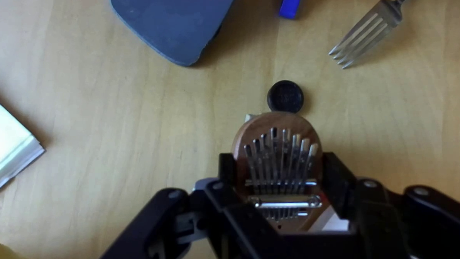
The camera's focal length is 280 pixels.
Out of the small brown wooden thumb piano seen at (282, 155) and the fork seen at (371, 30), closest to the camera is the small brown wooden thumb piano.
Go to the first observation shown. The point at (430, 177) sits 10.4in from the camera.
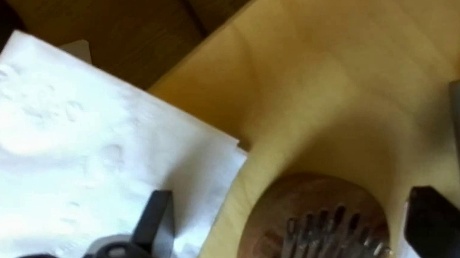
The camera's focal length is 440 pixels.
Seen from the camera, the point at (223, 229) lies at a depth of 6.4in.
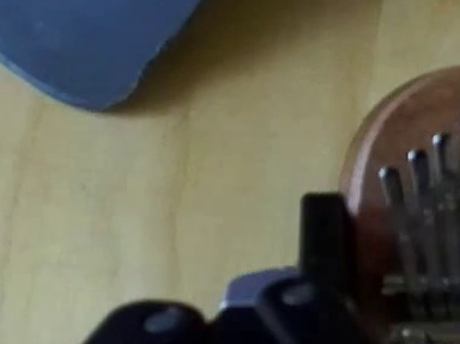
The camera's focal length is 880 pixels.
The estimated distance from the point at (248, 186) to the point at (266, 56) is 1.5in.
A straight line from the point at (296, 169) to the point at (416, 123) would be 3.9in long.
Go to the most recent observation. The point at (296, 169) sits 9.9in from the camera.
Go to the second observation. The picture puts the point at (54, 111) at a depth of 5.8in.
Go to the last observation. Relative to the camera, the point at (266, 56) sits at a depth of 10.0in.
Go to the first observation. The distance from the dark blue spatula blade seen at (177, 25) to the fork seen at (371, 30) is 6.8in.
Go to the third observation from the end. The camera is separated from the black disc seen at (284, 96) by 9.8in.
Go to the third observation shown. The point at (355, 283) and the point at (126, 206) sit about 3.9in from each other.
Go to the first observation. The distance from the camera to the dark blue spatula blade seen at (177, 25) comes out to 9.3in.
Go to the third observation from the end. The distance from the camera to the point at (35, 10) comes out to 9.2in.
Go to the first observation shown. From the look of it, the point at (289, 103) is 9.7in from the camera.
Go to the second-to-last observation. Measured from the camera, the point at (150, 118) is 5.9in away.
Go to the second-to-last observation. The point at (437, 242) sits 5.6in from the camera.
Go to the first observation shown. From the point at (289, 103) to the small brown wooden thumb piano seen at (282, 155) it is 4.0in.
